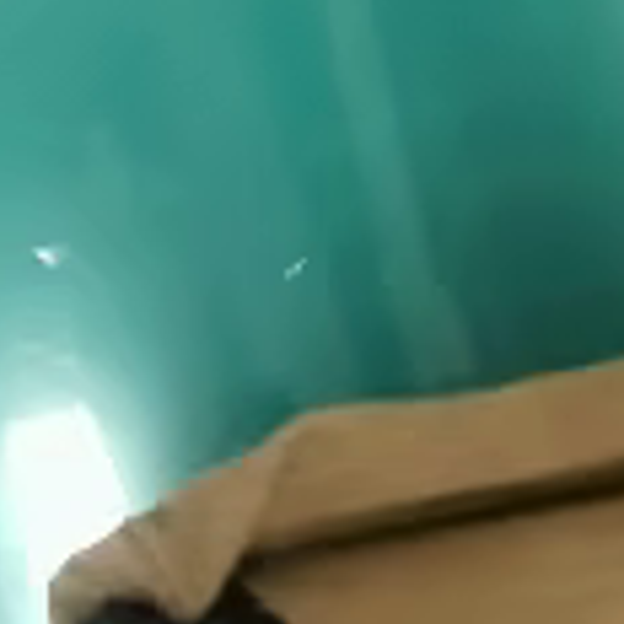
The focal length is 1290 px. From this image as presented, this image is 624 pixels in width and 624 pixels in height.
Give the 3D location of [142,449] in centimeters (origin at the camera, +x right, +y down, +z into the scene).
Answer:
(-5.2, 4.2, 39.5)

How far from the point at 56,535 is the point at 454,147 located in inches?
6.74

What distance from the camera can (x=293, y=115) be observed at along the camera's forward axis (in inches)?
16.11

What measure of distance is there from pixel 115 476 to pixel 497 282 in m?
0.131

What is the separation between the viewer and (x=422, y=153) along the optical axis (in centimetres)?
40.6

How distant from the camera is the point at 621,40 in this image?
409mm

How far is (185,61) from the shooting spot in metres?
0.413

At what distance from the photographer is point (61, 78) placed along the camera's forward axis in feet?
1.346

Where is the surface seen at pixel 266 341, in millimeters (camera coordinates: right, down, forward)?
(-14, 9, 398)

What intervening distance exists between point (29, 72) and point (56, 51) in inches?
0.43

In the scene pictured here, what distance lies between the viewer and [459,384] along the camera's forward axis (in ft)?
1.307

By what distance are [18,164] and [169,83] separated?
0.177 feet

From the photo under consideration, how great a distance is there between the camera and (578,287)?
0.400 meters

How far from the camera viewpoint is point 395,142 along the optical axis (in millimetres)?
407

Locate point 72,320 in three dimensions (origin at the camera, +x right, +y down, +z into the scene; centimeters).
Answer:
(-7.4, 0.2, 39.9)

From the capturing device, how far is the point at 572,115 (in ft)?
1.333

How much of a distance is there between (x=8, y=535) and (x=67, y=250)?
0.091 meters

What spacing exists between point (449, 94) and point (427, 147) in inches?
0.72
